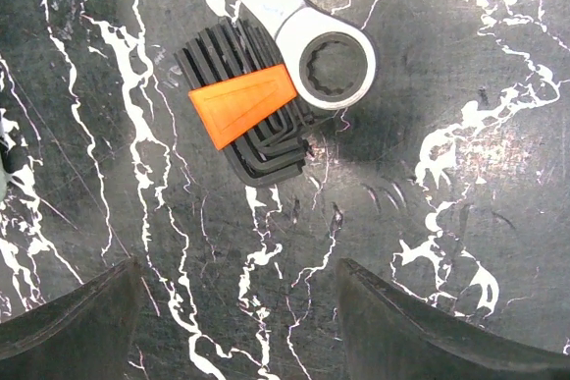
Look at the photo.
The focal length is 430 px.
[request] How far is the ratchet wrench @ (303, 29) beyond where the jaws currently end, along the gripper axis in meters? Digits only.
[reply] 0.090
[request] How far across, left or right, is the ratchet wrench @ (303, 29) from the jaws in meters?
[reply] 0.029 right
